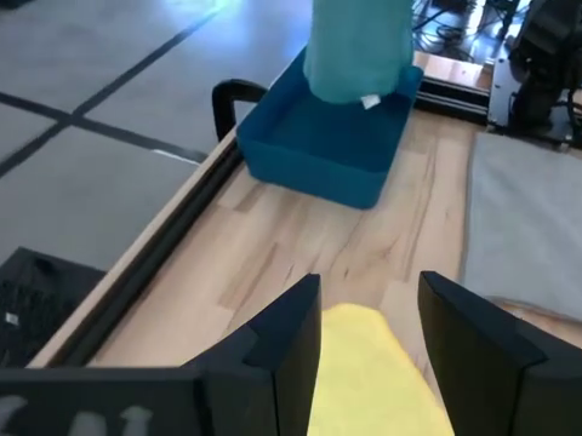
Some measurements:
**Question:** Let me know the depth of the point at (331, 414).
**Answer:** ~32 centimeters

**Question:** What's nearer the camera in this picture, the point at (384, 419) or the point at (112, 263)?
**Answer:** The point at (384, 419)

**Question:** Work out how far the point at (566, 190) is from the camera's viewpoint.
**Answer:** ~48 centimeters

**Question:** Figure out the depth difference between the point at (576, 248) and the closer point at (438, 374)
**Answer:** ~33 centimeters

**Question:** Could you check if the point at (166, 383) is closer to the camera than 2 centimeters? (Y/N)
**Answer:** N

